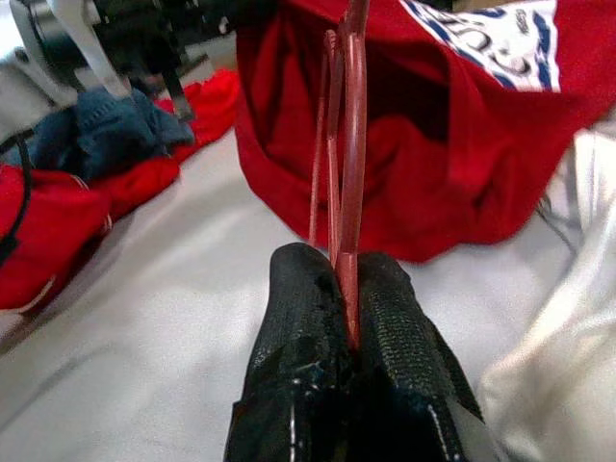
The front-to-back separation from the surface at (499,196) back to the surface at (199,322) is forty-eight millimetres.
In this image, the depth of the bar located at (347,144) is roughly seventy-three millimetres.
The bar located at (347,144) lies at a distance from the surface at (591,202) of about one hundred seventy-six millimetres.
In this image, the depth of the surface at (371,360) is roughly sixty-one millimetres.
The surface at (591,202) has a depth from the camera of one hundred ninety millimetres.
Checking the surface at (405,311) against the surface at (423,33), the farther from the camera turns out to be the surface at (423,33).
